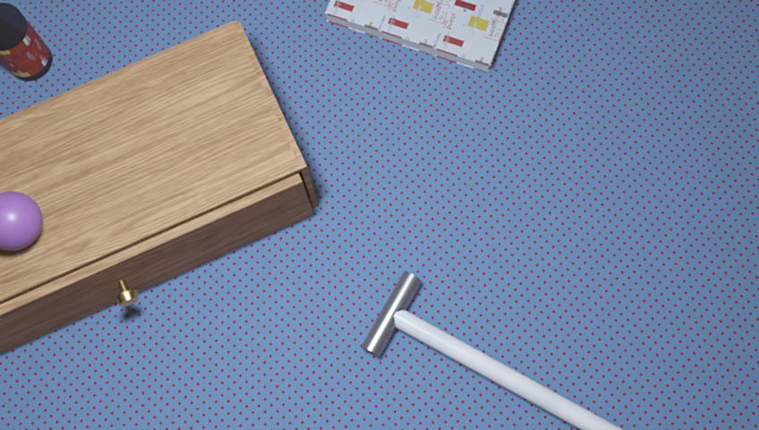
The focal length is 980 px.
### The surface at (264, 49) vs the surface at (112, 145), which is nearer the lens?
The surface at (112, 145)

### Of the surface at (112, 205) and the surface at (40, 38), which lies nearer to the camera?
The surface at (112, 205)

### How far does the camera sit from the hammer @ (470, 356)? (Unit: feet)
3.9 feet

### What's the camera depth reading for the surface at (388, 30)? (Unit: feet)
4.4 feet

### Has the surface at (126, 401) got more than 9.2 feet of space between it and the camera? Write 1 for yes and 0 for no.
0

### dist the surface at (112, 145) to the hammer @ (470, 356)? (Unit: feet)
1.6 feet

